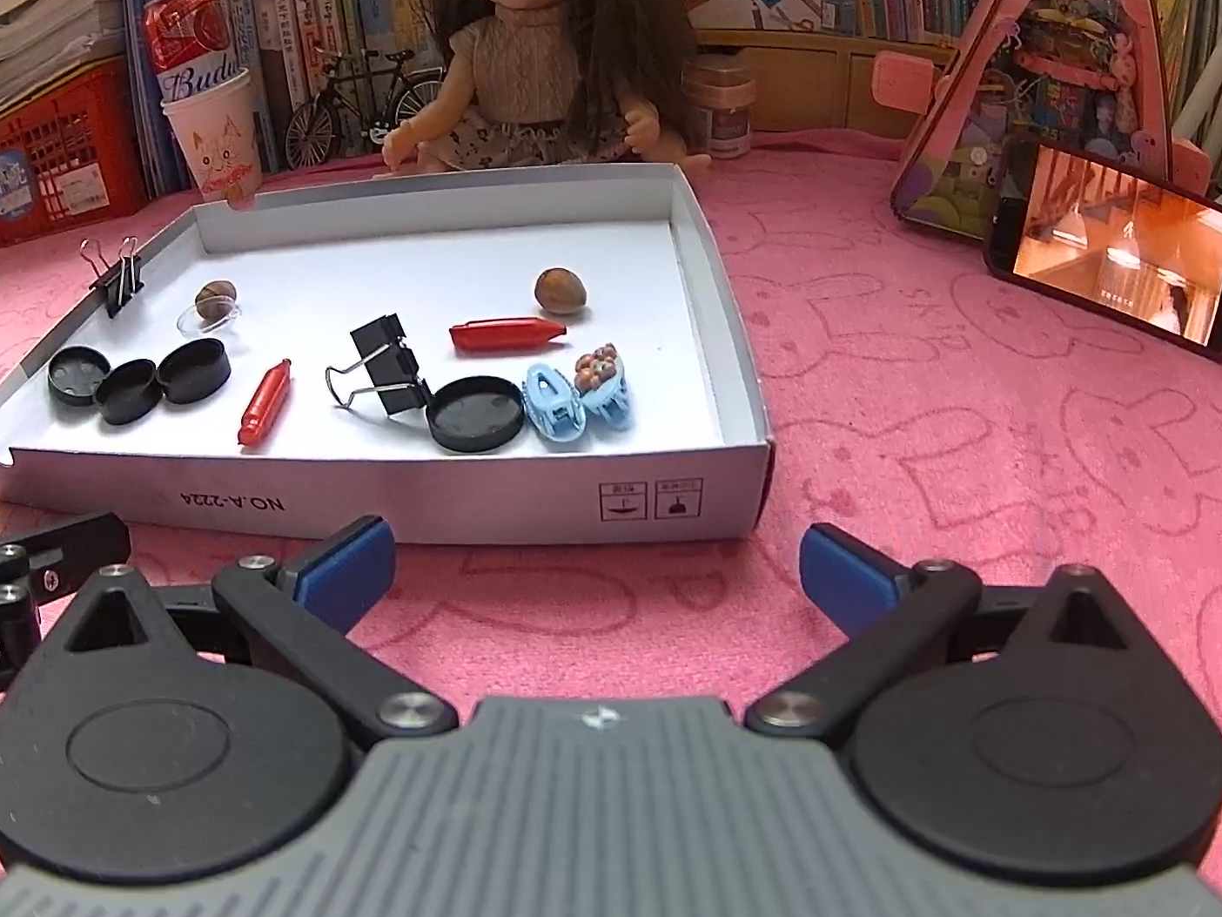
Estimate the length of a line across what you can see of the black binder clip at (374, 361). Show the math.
Actual size ≈ 3.3 cm
Endpoints: (359, 326), (397, 413)
Apparent size = √((397 − 359)² + (413 − 326)²) = 95 px
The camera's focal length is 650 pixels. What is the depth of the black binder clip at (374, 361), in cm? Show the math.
Depth = focal length × actual size / apparent size = 650 × 3.3 / 95 = 22.6 cm
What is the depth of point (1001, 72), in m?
0.282
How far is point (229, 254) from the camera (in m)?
0.352
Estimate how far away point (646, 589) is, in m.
0.165
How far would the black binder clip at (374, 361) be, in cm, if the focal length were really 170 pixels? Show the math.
Depth = focal length × actual size / apparent size = 170 × 3.3 / 95 = 5.9 cm
